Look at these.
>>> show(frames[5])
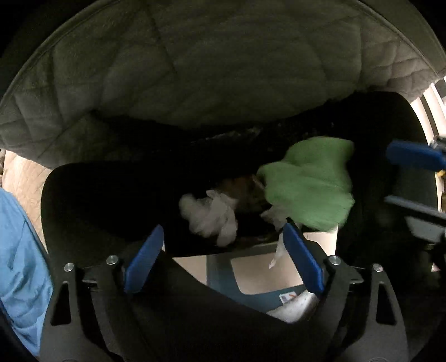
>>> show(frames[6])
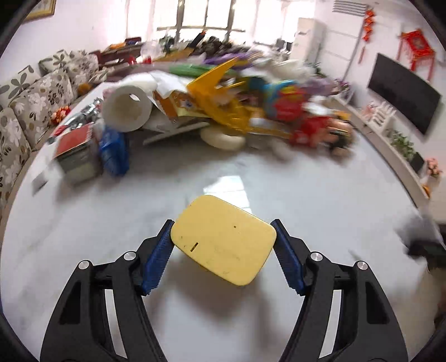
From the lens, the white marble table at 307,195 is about 19.8 cm away.
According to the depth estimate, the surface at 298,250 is 7.6 cm from the camera.
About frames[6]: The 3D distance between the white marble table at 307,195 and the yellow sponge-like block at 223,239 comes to 15.1 cm.
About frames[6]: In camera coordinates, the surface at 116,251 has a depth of 12.2 cm.
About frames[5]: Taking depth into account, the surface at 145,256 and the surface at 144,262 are 0.5 cm apart.
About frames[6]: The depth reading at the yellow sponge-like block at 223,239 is 8.9 cm.
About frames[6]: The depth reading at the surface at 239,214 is 10.0 cm.
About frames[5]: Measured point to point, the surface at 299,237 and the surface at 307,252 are 1.6 cm apart.
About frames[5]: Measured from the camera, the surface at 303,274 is 7.5 cm away.
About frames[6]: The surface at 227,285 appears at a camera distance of 12.1 cm.
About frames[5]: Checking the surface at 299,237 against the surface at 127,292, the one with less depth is the surface at 127,292.
